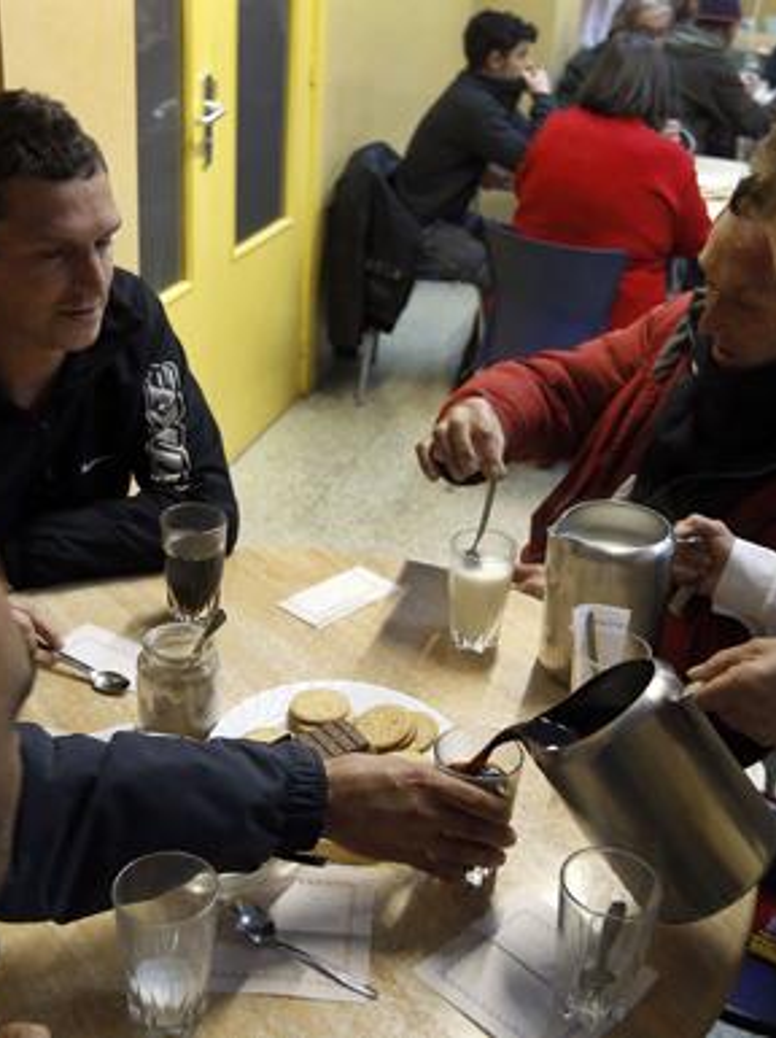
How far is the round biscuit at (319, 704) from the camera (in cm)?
139.5
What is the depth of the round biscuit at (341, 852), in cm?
119.1
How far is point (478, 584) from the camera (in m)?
1.56
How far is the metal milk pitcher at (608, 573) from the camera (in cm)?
144.9
